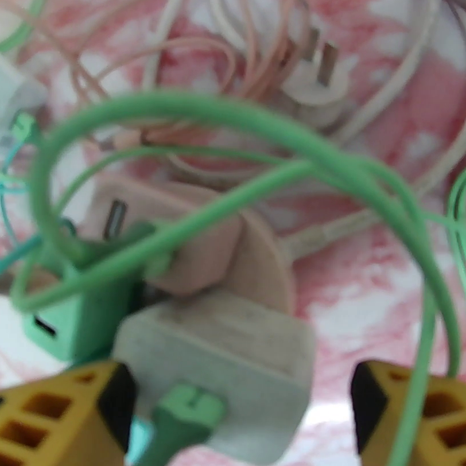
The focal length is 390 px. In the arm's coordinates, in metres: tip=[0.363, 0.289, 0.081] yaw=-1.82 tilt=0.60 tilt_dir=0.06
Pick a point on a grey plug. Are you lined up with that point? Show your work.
Grey plug: at (236, 362)
Spot straight below the gripper: (251, 389)
Offset right in the picture ≈ -0.003 m
Offset up in the picture ≈ 0.008 m
Picture right, in the arm's axes = (cos(yaw), sin(yaw)) = (cos(-1.82), sin(-1.82)) = (-0.247, -0.969)
Picture up, in the arm's axes = (-sin(yaw), cos(yaw)) = (0.969, -0.247)
Move = offset right × picture right + offset up × picture up = -0.003 × (-0.247, -0.969) + 0.008 × (0.969, -0.247) = (0.008, 0.001) m
Target = tip + move = (0.363, 0.289) + (0.008, 0.001) = (0.371, 0.290) m
Distance to move = √(0.008² + 0.001²) = 0.008 m
Lined up (within 0.02 m)? 0.008 < 0.02, so yes
